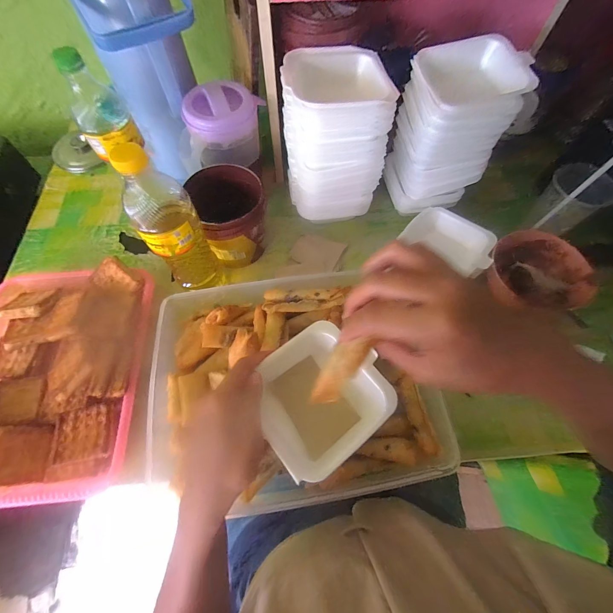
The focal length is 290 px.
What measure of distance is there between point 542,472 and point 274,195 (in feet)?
2.29

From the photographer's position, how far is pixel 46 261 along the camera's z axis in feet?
1.71

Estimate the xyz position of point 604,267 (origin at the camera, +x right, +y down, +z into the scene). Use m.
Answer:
(0.552, -0.073, 0.536)

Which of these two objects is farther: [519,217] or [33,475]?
[519,217]

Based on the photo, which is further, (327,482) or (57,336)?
(57,336)

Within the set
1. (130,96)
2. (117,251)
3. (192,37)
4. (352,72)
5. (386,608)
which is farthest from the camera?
(192,37)

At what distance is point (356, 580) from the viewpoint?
0.26m

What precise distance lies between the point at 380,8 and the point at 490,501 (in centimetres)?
115.1

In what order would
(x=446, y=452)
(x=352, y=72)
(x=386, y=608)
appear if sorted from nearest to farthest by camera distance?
1. (x=386, y=608)
2. (x=446, y=452)
3. (x=352, y=72)

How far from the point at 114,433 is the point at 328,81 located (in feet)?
1.85

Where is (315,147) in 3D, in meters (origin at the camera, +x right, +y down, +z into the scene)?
(0.013, -0.224, 0.407)

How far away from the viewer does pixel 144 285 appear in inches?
18.25

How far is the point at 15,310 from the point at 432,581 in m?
0.61

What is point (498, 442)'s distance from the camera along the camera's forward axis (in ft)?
1.42

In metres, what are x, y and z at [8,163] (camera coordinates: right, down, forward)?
(-0.645, -0.310, 0.627)

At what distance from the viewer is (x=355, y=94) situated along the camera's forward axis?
0.43 meters

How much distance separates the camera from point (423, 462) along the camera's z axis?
36.0cm

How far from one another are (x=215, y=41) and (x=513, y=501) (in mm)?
1132

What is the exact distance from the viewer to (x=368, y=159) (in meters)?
0.43

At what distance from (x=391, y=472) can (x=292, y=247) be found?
392 millimetres

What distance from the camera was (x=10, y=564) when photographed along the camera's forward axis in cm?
95.3

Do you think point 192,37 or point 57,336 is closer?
point 57,336

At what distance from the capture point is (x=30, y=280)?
48.9 centimetres
